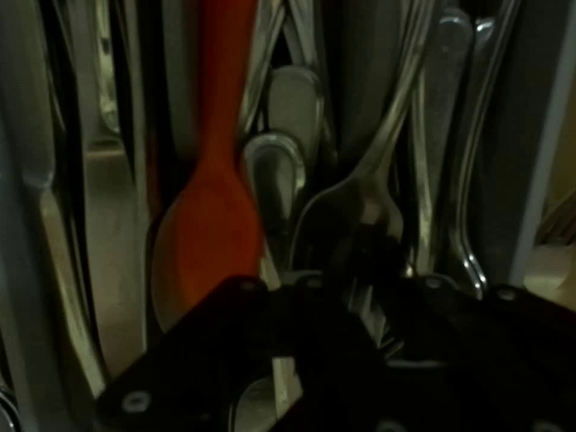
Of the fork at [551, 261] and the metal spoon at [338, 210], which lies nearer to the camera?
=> The metal spoon.
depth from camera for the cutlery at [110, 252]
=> 161 mm.
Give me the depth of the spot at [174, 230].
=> 155 mm.
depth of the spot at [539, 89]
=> 148 mm.
